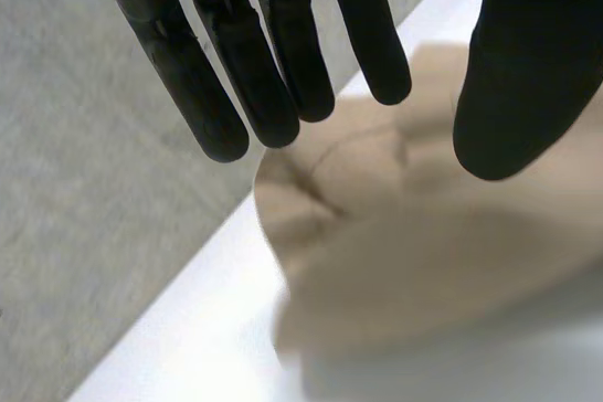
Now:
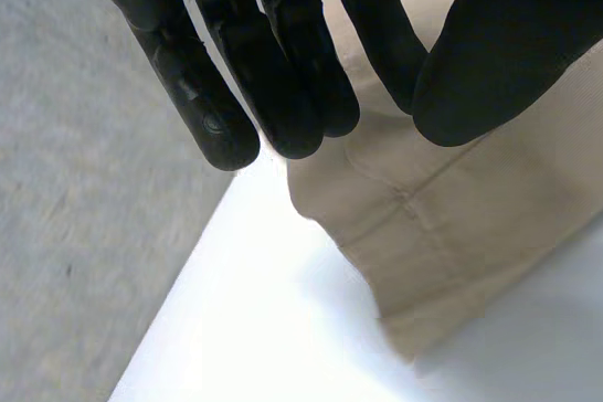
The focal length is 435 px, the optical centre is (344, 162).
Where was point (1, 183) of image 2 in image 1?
out of view
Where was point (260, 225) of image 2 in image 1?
[217, 307]
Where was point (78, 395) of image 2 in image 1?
out of view
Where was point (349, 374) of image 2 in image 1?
out of view
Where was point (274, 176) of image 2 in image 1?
[246, 253]
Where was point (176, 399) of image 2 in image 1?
out of view
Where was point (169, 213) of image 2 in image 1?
[128, 268]
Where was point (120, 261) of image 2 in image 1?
[61, 312]
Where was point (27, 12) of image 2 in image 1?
[39, 41]
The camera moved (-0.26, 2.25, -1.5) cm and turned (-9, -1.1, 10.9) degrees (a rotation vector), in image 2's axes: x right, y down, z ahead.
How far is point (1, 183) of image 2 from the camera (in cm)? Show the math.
In image 1: out of view, so can't triangulate
Depth ≈ 41.2 cm
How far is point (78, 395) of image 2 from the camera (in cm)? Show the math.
In image 1: out of view, so can't triangulate
Depth ≈ 42.8 cm
